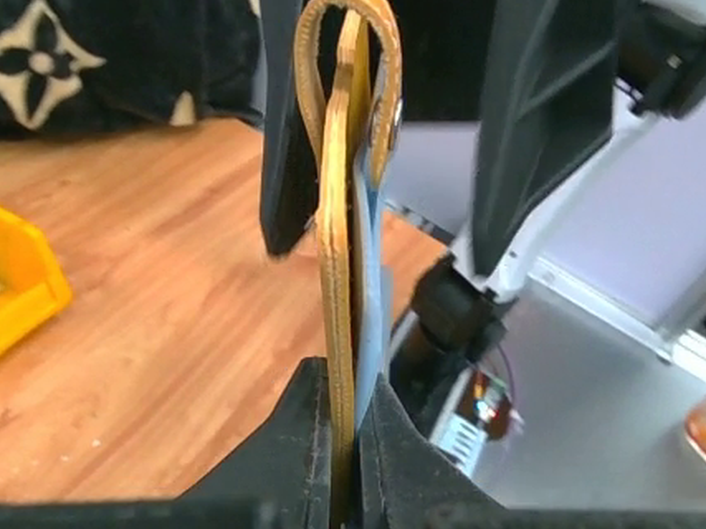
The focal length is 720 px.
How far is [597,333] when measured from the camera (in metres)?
0.888

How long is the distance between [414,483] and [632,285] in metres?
0.909

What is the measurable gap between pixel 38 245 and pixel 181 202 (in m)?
0.225

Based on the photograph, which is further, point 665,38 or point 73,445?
point 73,445

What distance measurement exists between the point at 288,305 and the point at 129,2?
1.135ft

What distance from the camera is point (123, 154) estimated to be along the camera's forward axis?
81.3 cm

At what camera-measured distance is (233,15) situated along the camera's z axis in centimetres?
86.3

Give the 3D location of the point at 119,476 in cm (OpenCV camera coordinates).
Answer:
(-17.9, 16.3, 54.3)

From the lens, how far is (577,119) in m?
0.190

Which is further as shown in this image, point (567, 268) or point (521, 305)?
point (567, 268)

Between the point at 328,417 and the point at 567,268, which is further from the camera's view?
the point at 567,268

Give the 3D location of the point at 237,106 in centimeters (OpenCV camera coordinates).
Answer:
(-15.2, -20.7, 94.5)

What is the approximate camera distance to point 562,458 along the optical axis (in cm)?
71.6

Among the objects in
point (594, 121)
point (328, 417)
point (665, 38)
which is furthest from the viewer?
point (665, 38)

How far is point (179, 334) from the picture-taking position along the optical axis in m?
0.659

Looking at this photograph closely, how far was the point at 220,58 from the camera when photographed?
34.12 inches

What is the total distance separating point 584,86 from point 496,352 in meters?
0.631

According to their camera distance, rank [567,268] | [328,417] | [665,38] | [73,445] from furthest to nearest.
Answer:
[567,268], [73,445], [665,38], [328,417]

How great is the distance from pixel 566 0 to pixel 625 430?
700 mm

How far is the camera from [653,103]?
51.6cm

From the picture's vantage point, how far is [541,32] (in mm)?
152

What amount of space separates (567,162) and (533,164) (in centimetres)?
3.6

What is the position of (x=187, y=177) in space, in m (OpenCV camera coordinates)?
(-0.190, -0.099, 0.823)
